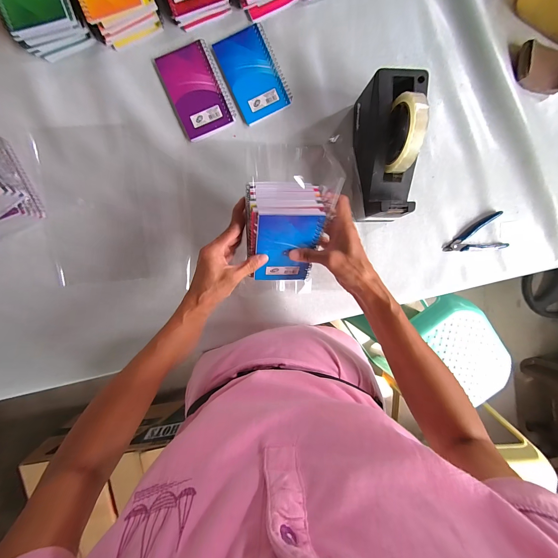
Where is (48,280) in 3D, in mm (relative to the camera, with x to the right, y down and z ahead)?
(-397, 3, 444)

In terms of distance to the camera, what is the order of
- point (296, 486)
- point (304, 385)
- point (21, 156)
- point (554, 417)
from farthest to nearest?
1. point (554, 417)
2. point (21, 156)
3. point (304, 385)
4. point (296, 486)

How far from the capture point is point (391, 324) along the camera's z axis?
321 mm

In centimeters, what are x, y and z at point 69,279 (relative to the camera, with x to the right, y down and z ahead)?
(-35.9, 0.0, 44.0)

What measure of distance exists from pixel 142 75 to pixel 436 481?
619 mm

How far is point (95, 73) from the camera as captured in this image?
0.410m

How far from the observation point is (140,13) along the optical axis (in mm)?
381

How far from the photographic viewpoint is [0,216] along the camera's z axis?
1.206ft

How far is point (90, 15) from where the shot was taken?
37.0 centimetres

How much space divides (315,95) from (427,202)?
0.275 m

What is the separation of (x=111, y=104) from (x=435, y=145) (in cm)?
55.9

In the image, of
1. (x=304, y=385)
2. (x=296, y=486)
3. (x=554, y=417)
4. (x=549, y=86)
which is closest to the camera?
(x=296, y=486)

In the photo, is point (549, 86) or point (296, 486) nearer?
point (296, 486)

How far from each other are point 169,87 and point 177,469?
1.701ft

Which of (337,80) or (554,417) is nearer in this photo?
(337,80)

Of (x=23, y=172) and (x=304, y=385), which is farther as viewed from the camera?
(x=23, y=172)

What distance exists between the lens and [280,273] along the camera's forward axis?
38.8 centimetres

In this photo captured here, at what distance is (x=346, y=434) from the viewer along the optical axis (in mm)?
197

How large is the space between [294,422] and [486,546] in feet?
0.421

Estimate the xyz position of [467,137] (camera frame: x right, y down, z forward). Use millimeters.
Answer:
(346, -261, 472)

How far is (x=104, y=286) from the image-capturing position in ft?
1.473

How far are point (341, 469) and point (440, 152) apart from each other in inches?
20.81

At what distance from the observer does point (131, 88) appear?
0.417 meters
